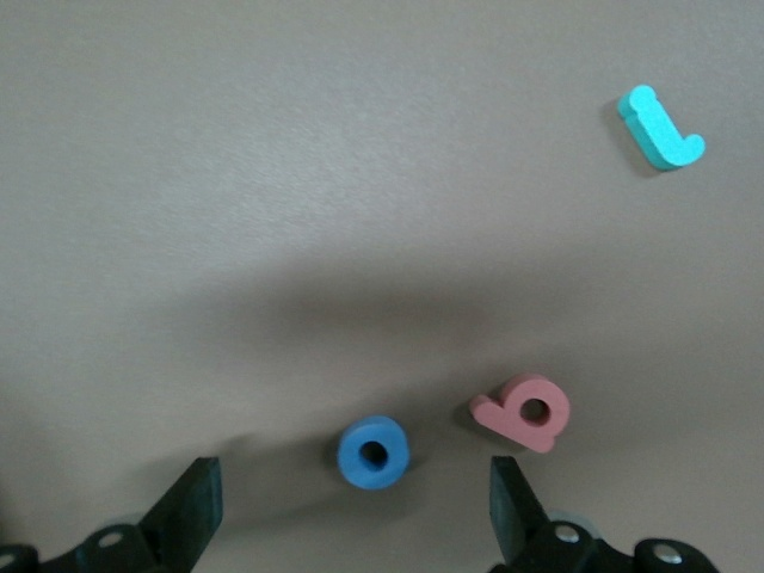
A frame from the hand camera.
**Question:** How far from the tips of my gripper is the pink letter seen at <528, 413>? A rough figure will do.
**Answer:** ~7 cm

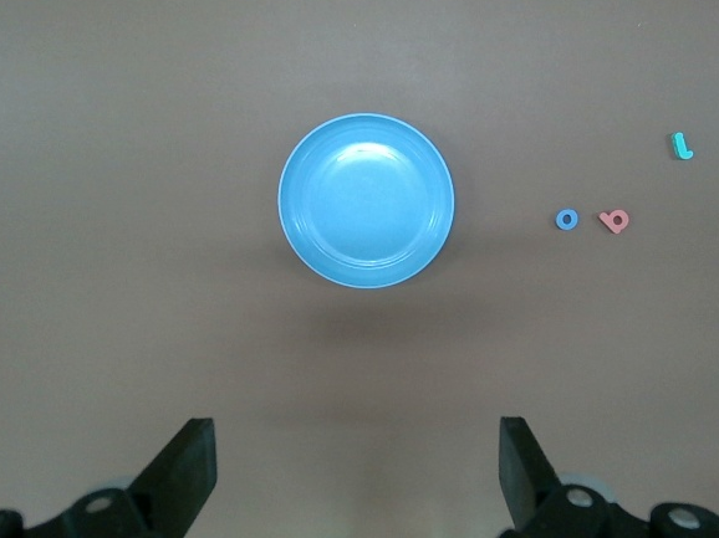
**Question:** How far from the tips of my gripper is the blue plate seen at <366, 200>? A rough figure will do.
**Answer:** ~41 cm

